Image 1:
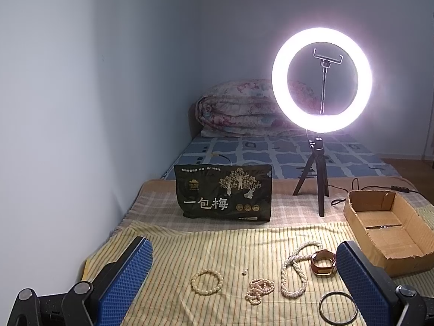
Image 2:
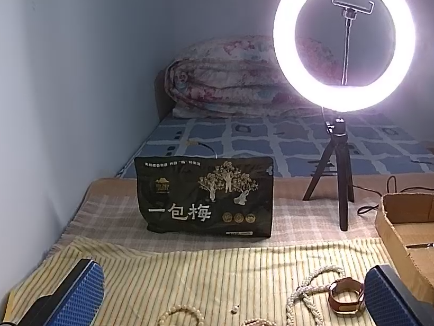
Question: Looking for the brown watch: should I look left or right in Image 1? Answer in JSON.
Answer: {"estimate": "right"}

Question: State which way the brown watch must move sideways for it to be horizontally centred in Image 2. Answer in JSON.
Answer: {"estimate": "left"}

